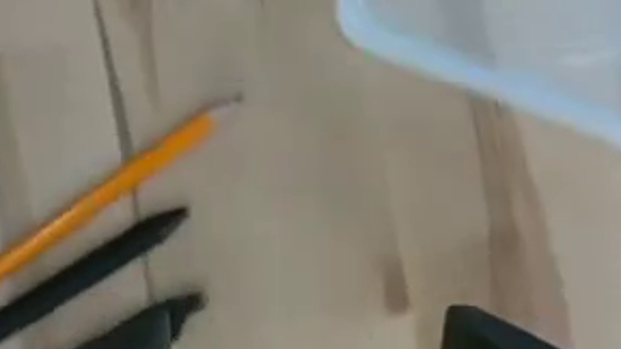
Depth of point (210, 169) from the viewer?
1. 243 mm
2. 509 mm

1

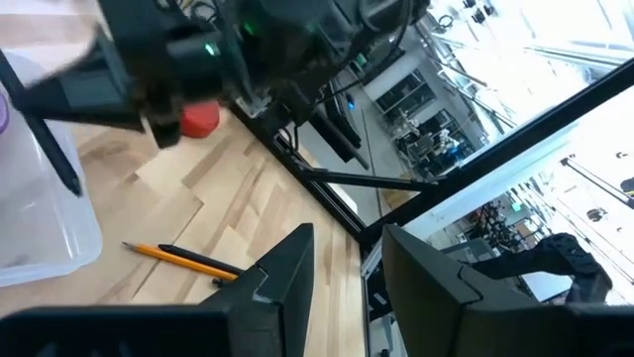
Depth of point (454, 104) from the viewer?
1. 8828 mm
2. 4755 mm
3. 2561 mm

2

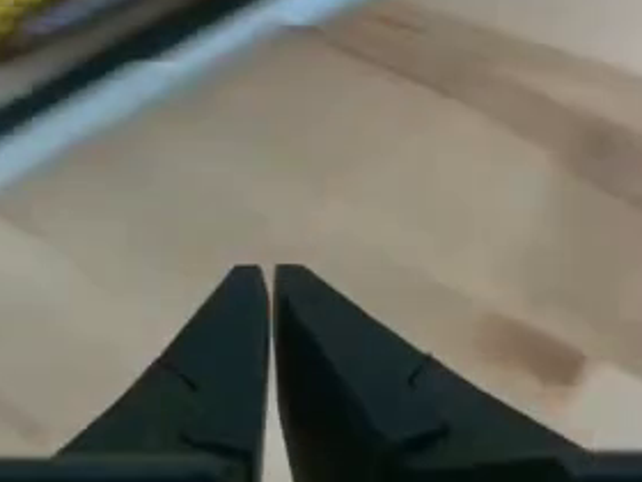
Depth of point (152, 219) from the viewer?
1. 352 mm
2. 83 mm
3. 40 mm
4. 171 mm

4

